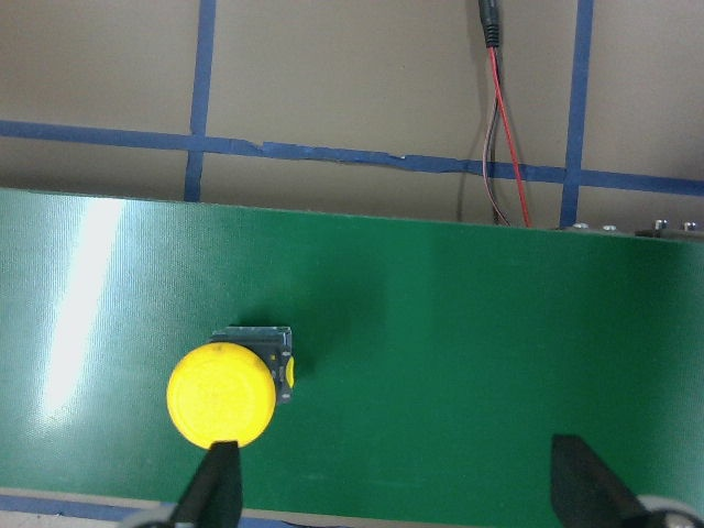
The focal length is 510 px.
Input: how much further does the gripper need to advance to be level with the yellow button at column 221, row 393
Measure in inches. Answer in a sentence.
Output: The along-axis distance from the fingertips to the yellow button at column 221, row 393 works out to 1.1 inches.
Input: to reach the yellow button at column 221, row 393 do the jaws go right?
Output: no
